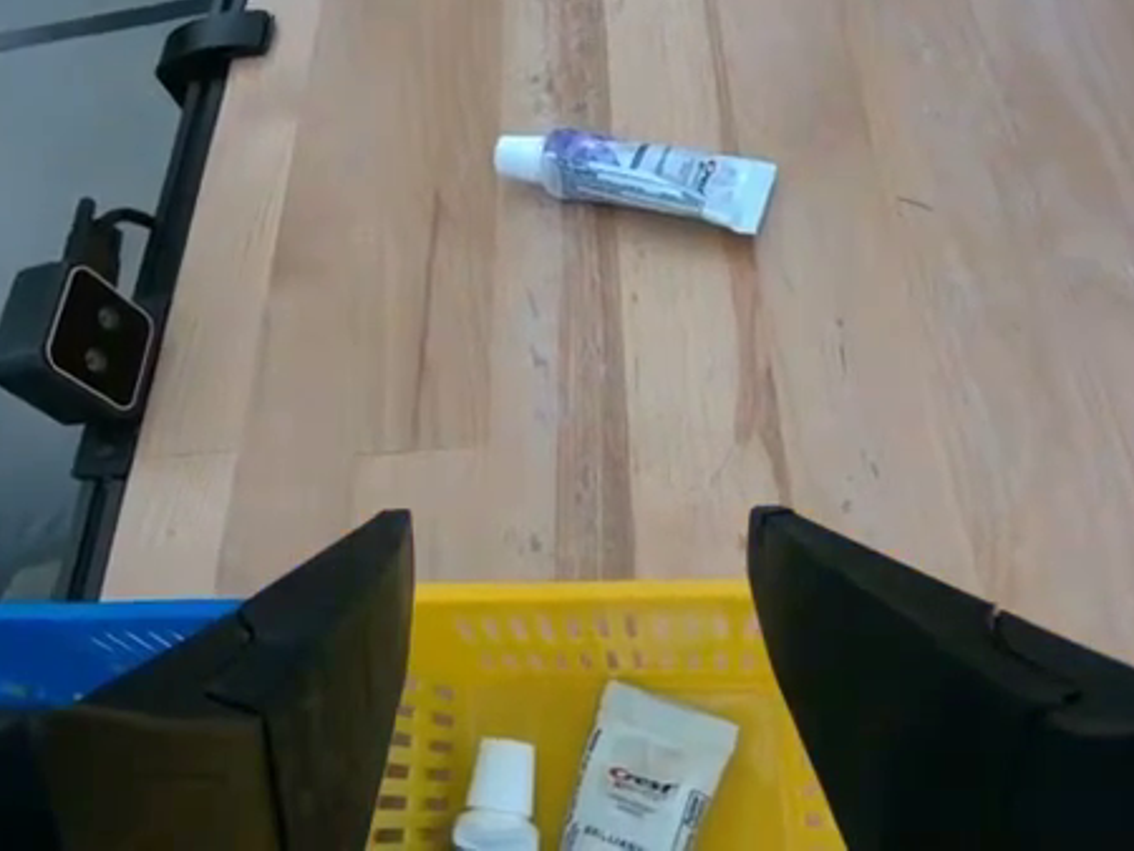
### What's the overall length of the white toothpaste tube seen at <583, 167>?
Approximately 10 centimeters.

### What width must the gripper clear to close on the white toothpaste tube seen at <583, 167>?
Approximately 2 centimeters.

